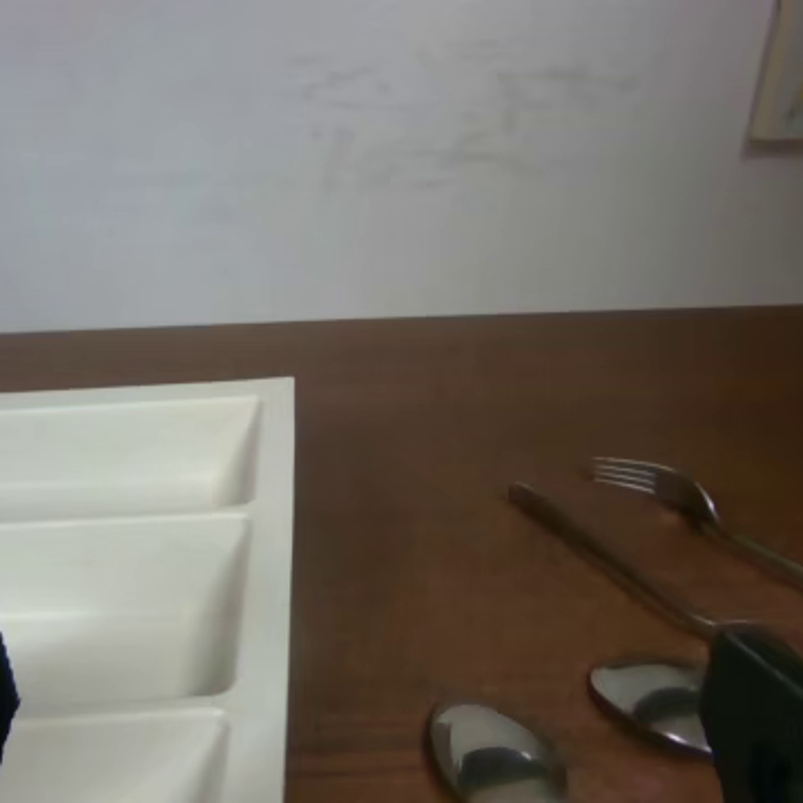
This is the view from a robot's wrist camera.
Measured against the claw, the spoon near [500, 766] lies right.
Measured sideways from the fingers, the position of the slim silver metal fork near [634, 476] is 162 mm to the right.
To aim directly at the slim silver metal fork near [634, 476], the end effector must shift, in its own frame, down.
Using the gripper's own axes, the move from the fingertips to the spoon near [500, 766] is 55 mm to the right, 161 mm down and 113 mm forward.
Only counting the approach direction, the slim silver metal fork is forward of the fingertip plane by 286 mm.
